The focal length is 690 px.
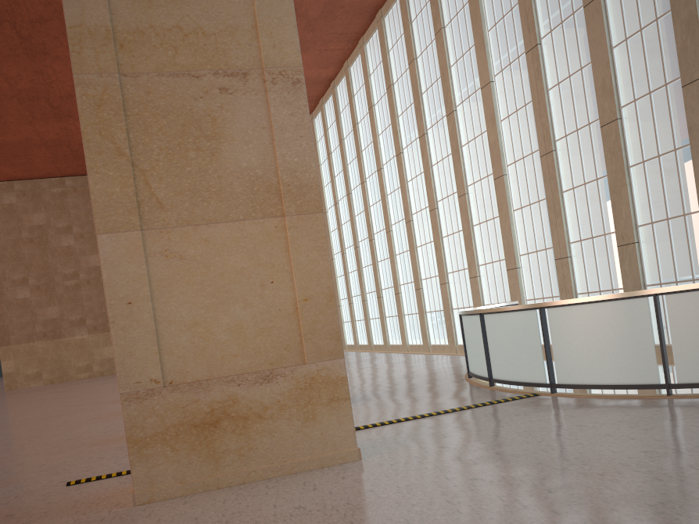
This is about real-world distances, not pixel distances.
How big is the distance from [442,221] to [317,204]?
22841 millimetres

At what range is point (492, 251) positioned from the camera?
91.1 ft

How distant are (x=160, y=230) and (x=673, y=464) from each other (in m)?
6.76

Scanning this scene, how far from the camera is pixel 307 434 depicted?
9389mm

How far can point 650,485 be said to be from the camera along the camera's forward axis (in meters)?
6.44

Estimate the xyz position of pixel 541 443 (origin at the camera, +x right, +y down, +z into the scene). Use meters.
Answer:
(2.53, 2.39, 8.93)

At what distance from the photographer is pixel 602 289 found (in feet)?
69.4

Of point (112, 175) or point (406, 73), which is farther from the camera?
point (406, 73)

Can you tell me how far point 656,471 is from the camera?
688 centimetres

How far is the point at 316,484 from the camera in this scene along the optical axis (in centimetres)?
844

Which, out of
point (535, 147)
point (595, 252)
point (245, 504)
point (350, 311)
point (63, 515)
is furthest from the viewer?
point (350, 311)

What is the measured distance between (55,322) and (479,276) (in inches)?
1683

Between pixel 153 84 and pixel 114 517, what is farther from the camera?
pixel 153 84

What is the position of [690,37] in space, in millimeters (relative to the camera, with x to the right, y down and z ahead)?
(8126, -5333, 16869)

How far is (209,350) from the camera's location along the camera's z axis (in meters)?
9.21

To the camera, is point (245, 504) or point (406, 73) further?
point (406, 73)

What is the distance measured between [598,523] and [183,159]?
675cm

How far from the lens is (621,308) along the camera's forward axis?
1154 centimetres

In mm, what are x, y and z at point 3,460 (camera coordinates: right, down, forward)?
(-7506, 4305, 14833)

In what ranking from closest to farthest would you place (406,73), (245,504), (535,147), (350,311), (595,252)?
(245,504)
(595,252)
(535,147)
(406,73)
(350,311)

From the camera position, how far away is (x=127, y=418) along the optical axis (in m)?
8.80

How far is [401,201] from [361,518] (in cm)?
3081

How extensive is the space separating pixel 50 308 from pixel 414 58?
1596 inches
